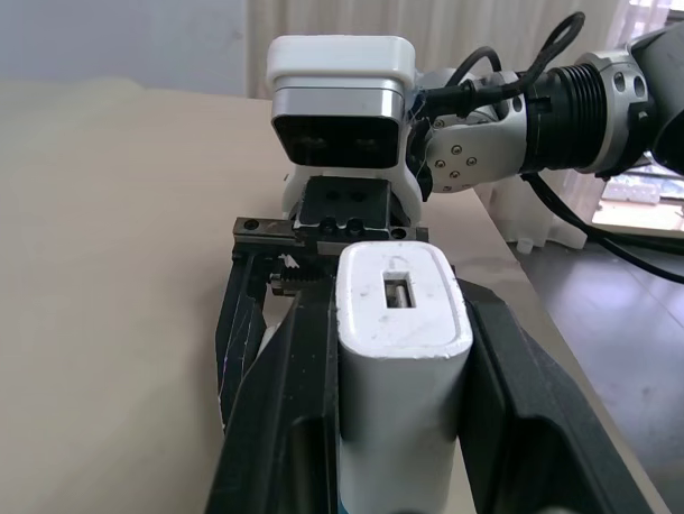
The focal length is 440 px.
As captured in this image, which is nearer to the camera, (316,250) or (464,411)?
(464,411)

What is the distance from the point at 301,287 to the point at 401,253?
0.105m

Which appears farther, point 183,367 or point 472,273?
point 472,273

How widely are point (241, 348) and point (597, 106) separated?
0.729 feet

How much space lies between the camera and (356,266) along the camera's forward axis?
0.090 metres

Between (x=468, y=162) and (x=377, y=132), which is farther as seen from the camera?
(x=468, y=162)

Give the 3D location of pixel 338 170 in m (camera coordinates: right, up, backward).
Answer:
(-0.001, 0.034, -0.175)

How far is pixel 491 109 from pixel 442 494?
0.211 metres

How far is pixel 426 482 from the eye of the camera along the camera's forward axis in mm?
80

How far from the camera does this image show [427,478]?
80 mm

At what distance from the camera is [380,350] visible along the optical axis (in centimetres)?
6.9

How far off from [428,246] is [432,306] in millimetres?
21

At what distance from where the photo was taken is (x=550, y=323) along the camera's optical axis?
0.257 meters

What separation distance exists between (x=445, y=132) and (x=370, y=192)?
0.086m

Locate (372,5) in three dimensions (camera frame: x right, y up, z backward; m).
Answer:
(0.089, 0.726, -1.264)

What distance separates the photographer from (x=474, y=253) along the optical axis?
320 mm

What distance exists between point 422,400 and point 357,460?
19 mm

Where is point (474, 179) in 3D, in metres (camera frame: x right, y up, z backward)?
(0.080, 0.047, -0.265)

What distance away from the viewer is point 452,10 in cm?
124.1

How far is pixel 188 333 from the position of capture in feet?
0.740

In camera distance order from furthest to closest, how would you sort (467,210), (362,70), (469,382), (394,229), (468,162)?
(467,210) > (468,162) > (394,229) > (362,70) > (469,382)

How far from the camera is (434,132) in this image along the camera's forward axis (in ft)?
0.778

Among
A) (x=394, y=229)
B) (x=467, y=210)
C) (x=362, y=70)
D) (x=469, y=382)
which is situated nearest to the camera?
(x=469, y=382)
